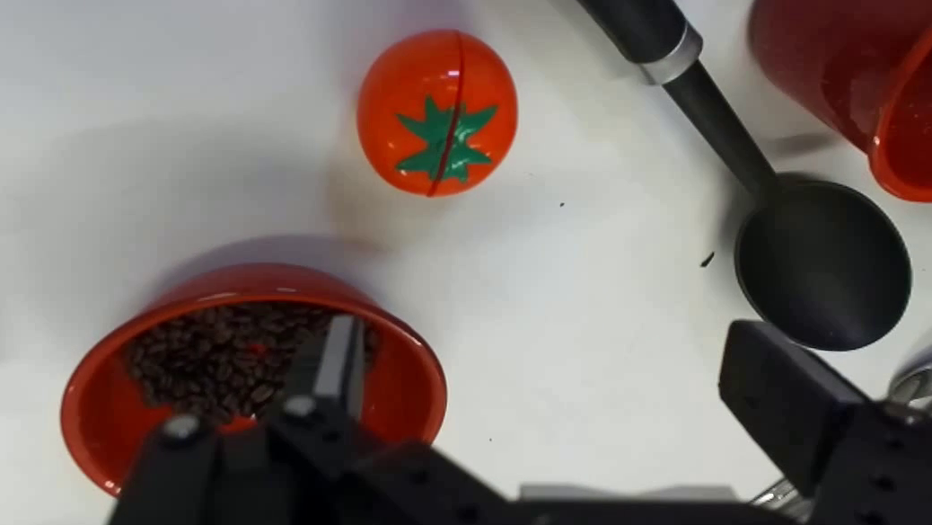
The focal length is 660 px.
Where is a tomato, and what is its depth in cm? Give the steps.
Location: (437, 111)
Edges: (437, 31), (437, 195)
Size in the image = 195 - 31 = 164 px
True size ≈ 5.6 cm
Distance from the camera = focal length · true size / size in the image = 660 · 5.6 / 164 = 22.5 cm
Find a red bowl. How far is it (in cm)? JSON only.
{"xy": [110, 421], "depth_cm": 31.4}
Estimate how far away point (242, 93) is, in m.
0.25
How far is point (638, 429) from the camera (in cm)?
45.2
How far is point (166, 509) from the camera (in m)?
0.09
